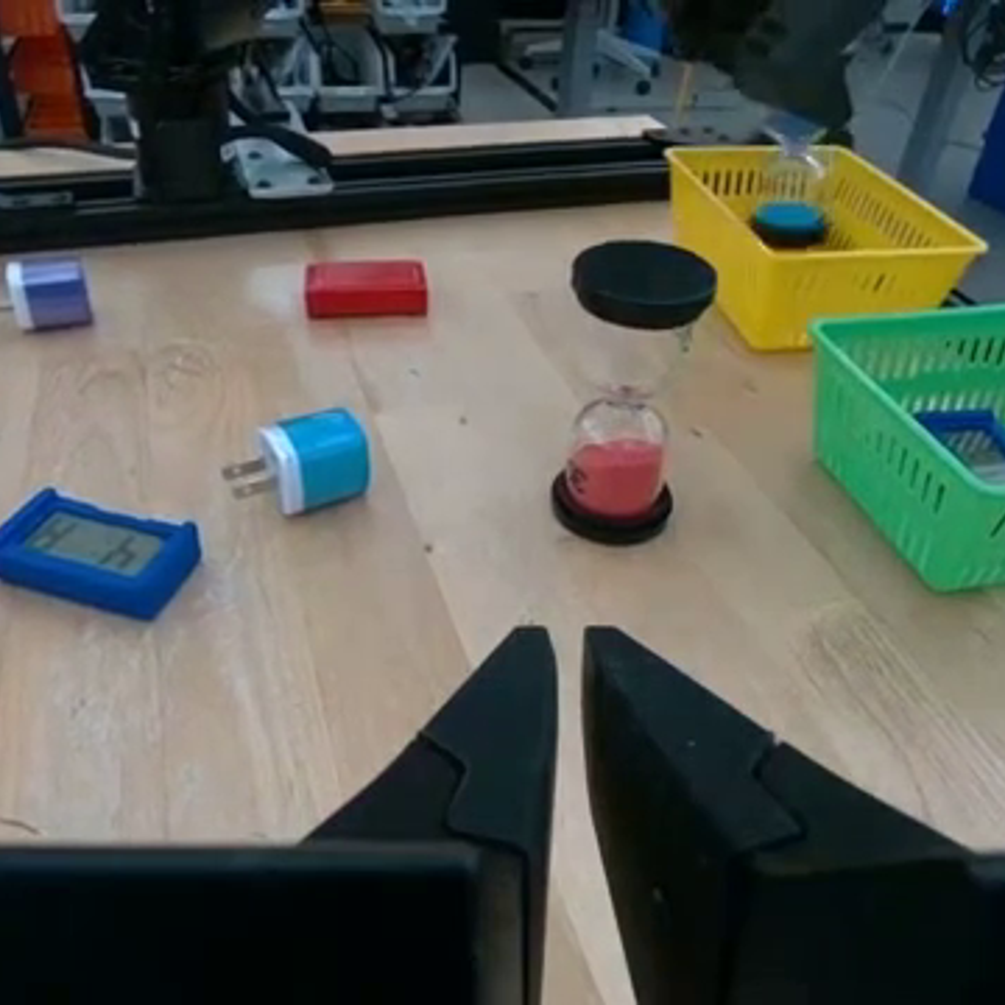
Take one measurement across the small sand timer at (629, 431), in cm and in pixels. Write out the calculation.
Actual size ≈ 10.5 cm
Endpoints: (620, 541), (647, 241)
Size in the image = √((647 - 620)² + (541 - 241)²) = 301 px
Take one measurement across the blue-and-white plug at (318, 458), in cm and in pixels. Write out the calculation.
Actual size ≈ 5.1 cm
Endpoints: (235, 483), (366, 444)
Size in the image = √((366 - 235)² + (483 - 444)²) = 137 px
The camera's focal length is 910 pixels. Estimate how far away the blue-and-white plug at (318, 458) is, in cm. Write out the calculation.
Depth = focal length × actual size / size in the image = 910 × 5.1 / 137 = 33.9 cm
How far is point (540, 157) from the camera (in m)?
0.615
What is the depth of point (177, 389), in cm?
40.8
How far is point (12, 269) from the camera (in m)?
0.430
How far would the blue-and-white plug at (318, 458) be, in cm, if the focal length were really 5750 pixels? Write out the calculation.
Depth = focal length × actual size / size in the image = 5750 × 5.1 / 137 = 214.1 cm
